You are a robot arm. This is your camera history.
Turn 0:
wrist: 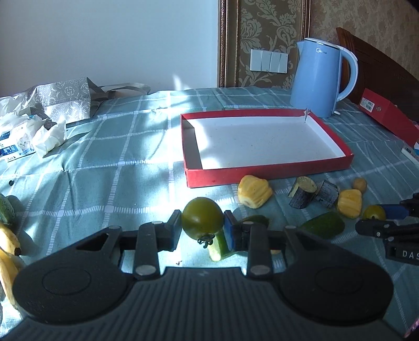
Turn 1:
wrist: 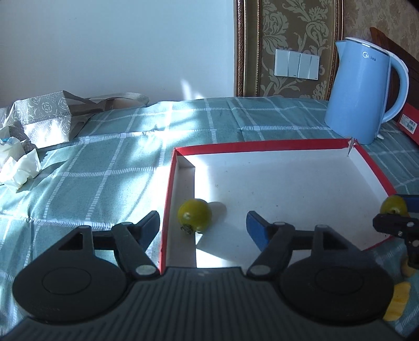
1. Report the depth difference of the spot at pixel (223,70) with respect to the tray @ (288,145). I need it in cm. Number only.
27.8
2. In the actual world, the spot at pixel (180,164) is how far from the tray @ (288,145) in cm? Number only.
16.6
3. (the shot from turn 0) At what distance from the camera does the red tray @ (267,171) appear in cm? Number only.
27.2
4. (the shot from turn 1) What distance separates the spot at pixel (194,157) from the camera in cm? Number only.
28.4
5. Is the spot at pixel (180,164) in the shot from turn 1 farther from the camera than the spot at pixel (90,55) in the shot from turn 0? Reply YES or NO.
NO.
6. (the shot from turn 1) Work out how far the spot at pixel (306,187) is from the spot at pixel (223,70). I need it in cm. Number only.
46.3
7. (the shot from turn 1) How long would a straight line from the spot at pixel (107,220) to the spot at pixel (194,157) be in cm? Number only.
14.9
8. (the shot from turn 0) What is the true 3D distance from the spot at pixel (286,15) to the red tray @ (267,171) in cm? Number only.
71.7
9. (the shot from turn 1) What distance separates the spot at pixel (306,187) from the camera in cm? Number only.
24.2
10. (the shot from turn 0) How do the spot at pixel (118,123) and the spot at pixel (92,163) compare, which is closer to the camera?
spot at pixel (92,163)
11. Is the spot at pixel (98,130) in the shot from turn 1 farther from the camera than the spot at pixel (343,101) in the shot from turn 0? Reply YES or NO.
NO.
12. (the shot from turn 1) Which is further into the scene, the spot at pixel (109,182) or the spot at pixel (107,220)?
spot at pixel (109,182)
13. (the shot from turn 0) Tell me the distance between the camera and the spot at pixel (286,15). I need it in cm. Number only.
55.8
